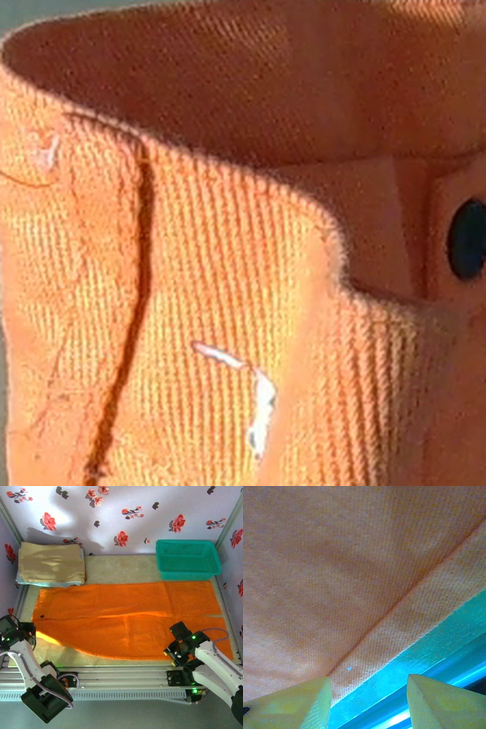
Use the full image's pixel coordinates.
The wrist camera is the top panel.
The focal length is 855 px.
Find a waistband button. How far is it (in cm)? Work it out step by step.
Pixel: (469, 239)
Opposite edges: (469, 200), (469, 281)
Apparent size = 281 − 200 = 81 px
Actual size ≈ 2.0 cm
Distance from the camera = focal length × actual size ÷ apparent size = 855 × 2.0 ÷ 81 = 21.1 cm
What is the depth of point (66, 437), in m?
0.136
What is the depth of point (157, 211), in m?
0.116
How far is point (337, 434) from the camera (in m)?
0.089
